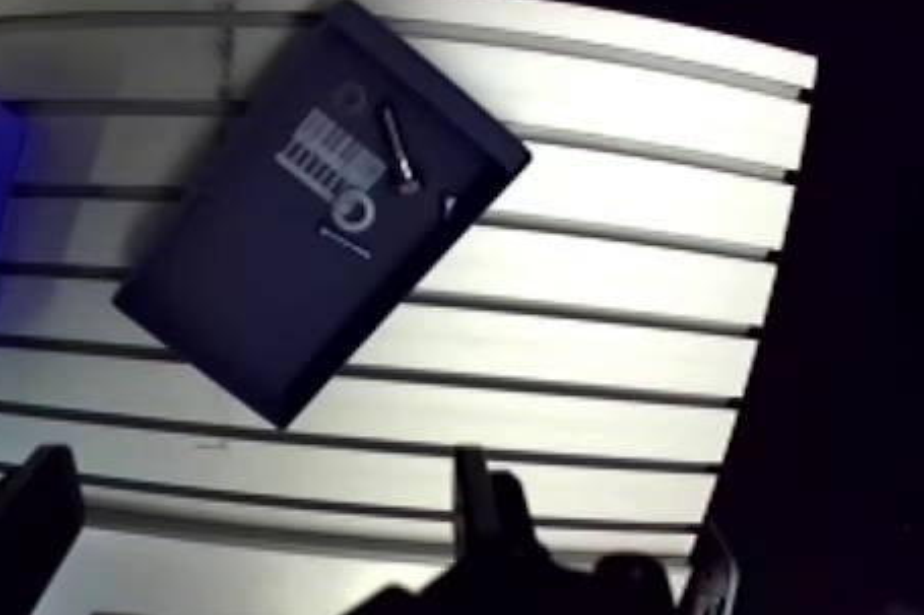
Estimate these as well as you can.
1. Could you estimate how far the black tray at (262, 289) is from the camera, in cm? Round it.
44 cm
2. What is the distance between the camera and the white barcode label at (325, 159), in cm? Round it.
40 cm
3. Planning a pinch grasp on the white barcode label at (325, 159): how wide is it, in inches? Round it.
2 in
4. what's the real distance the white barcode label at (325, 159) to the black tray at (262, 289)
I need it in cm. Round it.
8 cm
